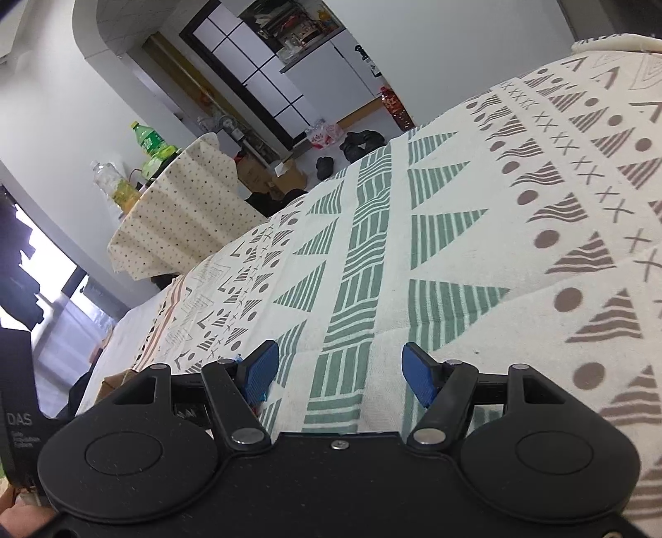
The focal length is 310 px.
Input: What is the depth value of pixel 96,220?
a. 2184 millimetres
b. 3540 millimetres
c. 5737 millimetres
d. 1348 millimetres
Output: d
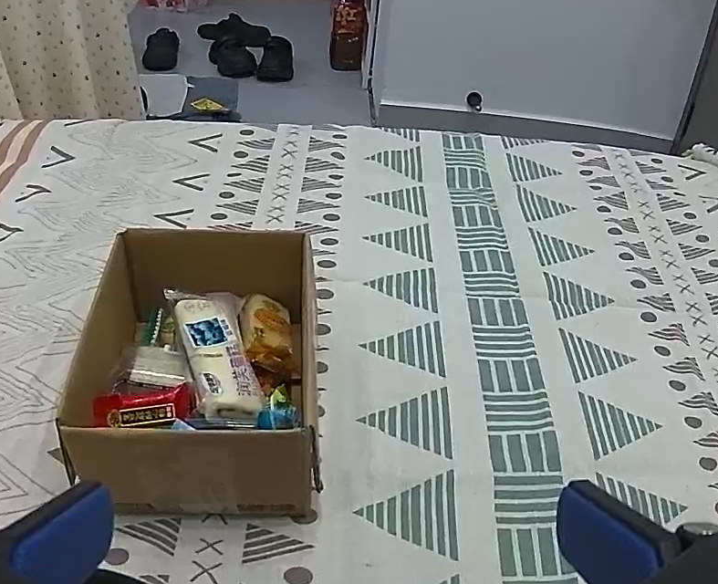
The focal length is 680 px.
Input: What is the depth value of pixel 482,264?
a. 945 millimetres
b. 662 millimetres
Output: b
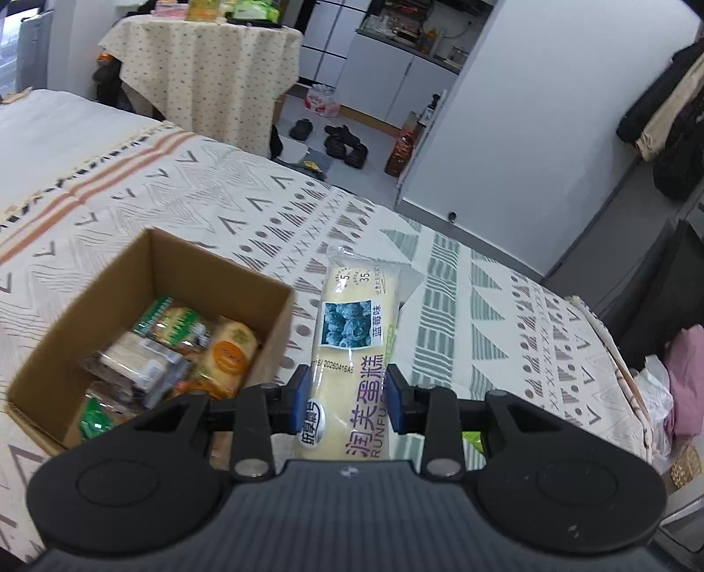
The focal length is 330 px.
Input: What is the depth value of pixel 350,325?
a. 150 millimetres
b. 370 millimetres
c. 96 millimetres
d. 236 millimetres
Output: a
